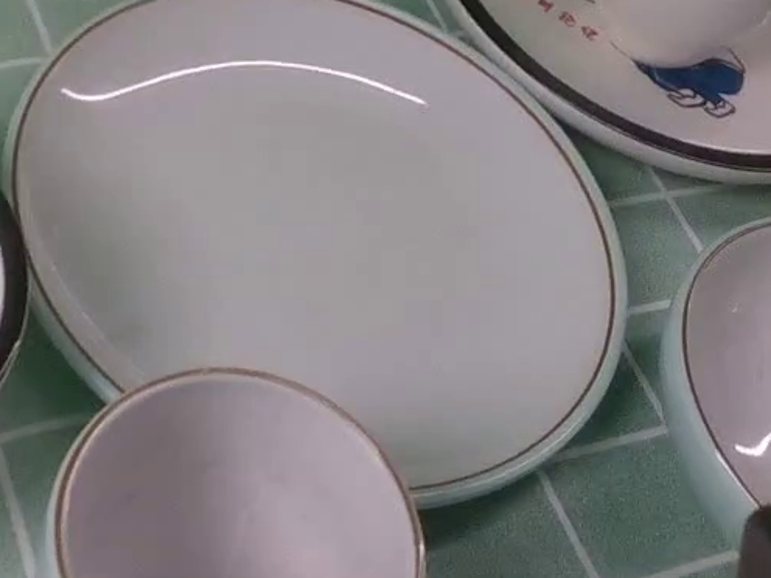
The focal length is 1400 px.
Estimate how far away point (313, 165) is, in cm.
42.1
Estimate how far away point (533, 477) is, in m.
0.384
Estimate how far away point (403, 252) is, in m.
0.409
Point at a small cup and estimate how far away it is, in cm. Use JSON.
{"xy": [233, 538], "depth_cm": 32.1}
